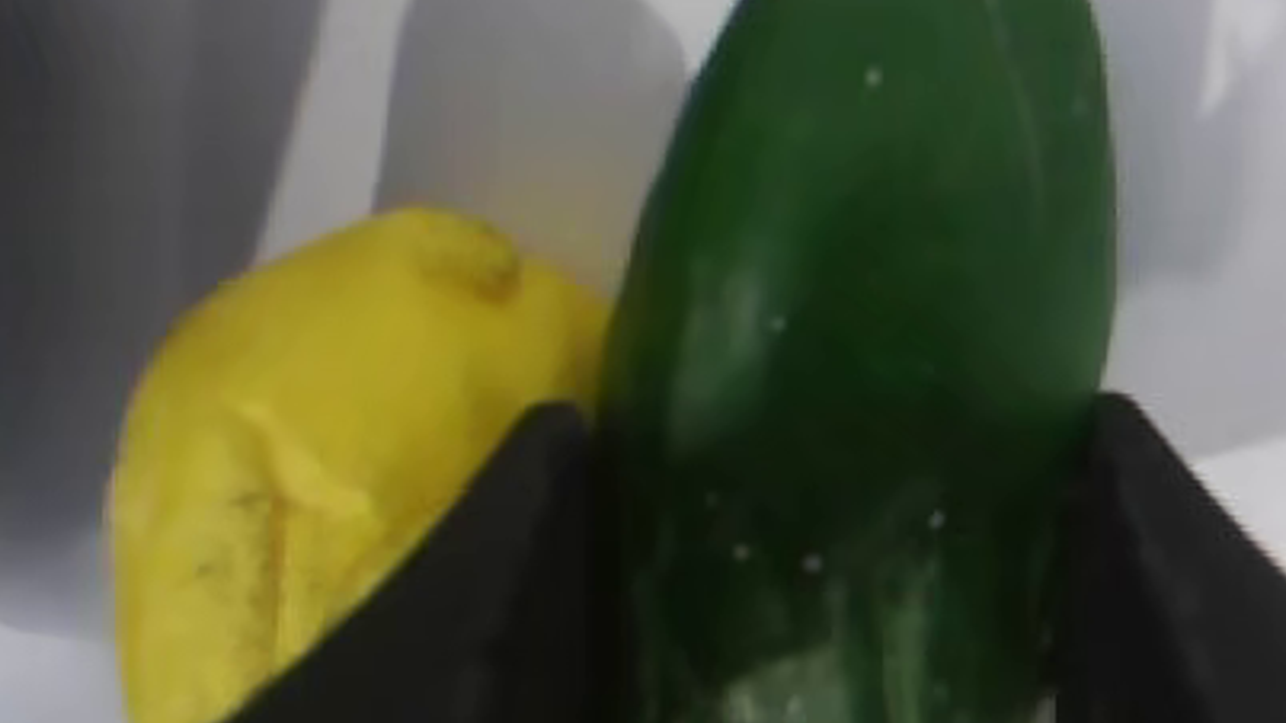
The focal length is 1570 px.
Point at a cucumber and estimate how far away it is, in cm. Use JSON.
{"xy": [865, 395], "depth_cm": 10.3}
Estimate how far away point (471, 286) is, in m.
0.139
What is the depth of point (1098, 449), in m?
0.107
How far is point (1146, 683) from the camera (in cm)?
8.7
